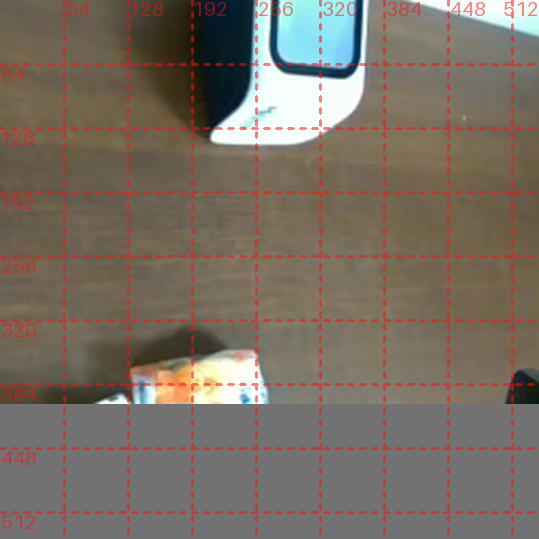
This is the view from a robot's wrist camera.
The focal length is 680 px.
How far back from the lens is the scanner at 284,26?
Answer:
378 mm
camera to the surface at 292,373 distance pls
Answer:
421 mm
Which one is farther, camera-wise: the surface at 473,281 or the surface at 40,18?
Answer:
the surface at 473,281
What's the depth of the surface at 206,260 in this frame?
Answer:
399 mm
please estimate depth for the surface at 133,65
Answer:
394 mm
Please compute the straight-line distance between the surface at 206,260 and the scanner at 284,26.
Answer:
140 mm
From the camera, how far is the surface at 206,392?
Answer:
350 mm
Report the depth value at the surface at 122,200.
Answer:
370 mm
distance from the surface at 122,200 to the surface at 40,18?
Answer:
111 mm
